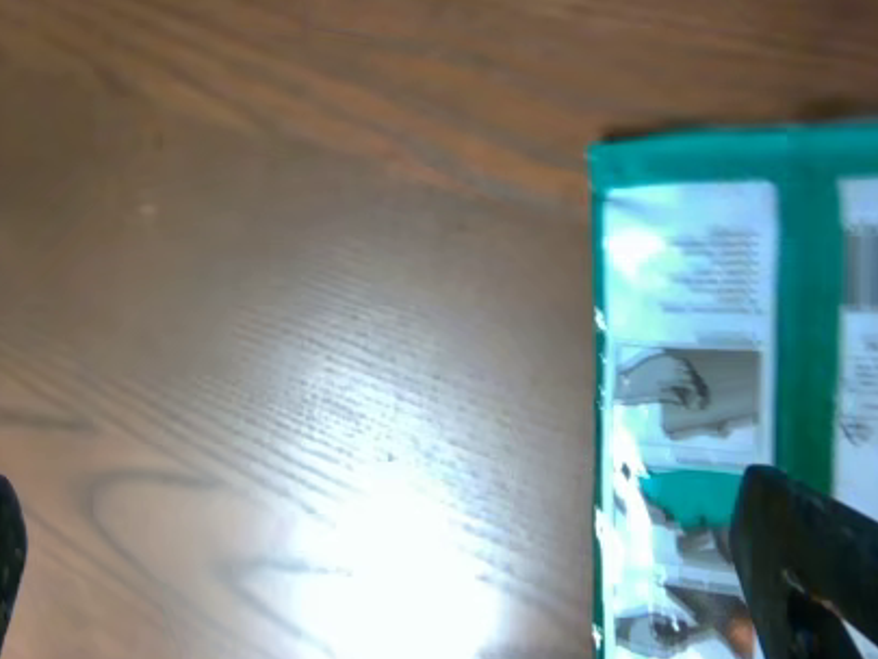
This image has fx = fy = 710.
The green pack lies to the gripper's right.
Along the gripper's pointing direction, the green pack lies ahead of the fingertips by 160 millimeters.
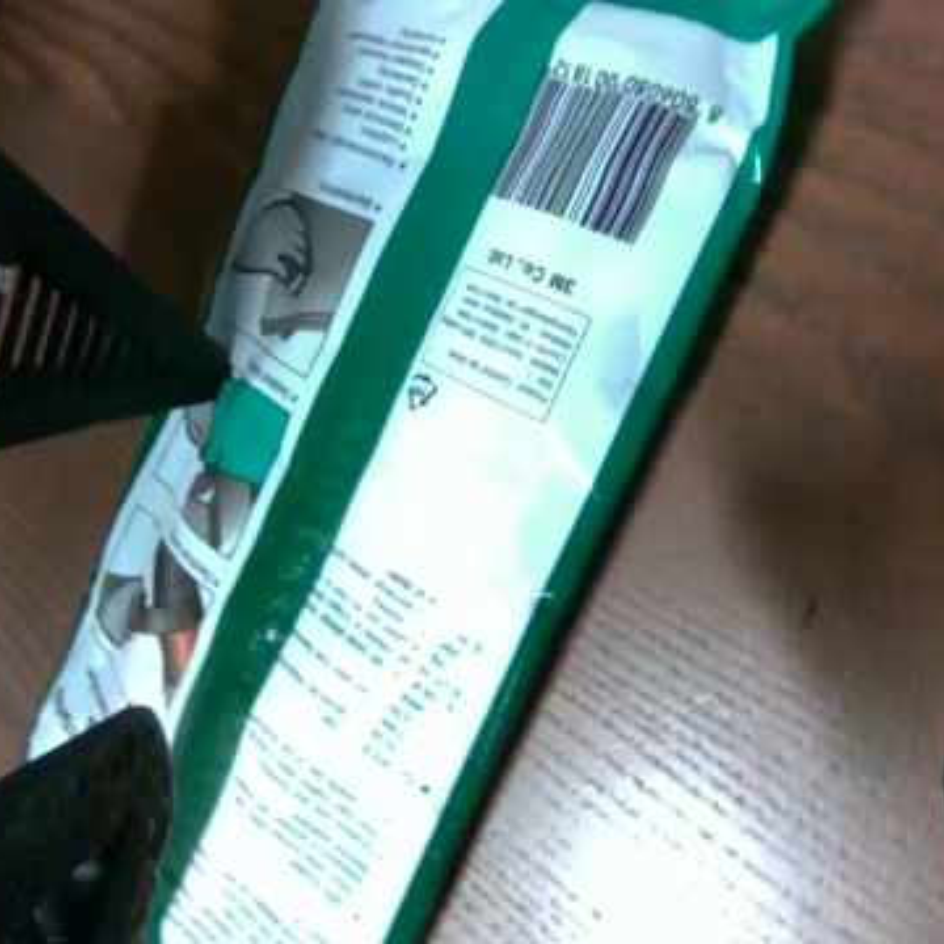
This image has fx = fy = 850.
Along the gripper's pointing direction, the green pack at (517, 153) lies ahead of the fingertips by 125 millimeters.
